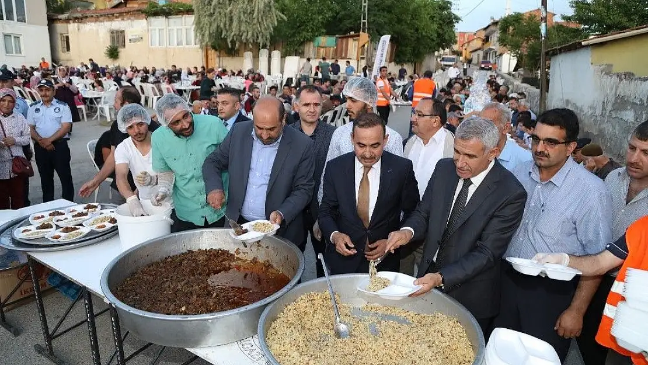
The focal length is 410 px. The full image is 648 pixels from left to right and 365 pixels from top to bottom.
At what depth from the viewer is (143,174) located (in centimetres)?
277

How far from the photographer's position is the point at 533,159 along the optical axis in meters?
2.20

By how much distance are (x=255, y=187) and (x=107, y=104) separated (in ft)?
35.9

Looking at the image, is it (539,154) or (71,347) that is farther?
(71,347)

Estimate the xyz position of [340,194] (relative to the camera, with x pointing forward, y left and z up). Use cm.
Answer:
(250, -10, -7)

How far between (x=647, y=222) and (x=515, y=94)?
29.2 ft

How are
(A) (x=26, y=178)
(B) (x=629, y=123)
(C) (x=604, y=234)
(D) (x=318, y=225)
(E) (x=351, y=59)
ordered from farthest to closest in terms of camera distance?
(E) (x=351, y=59) > (B) (x=629, y=123) > (A) (x=26, y=178) > (D) (x=318, y=225) > (C) (x=604, y=234)

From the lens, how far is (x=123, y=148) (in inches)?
118

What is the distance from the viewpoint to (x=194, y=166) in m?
2.80

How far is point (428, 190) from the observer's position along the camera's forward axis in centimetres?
221

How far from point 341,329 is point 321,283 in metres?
0.25

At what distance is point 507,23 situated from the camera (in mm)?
30516

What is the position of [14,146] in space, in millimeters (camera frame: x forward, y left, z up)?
(4363, 3283, 377)

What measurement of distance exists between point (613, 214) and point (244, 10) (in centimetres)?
2448

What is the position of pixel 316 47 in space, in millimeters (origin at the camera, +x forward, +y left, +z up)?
(26031, 498, 8529)

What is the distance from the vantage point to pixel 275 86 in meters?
10.6

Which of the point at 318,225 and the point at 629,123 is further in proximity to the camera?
the point at 629,123

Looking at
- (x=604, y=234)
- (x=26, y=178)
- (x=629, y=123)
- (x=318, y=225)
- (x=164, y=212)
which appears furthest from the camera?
(x=629, y=123)

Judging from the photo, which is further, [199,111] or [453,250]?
[199,111]

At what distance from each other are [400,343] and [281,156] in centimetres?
138

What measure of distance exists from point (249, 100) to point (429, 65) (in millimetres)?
33008

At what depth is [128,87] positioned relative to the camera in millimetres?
4125

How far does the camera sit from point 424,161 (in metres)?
3.26
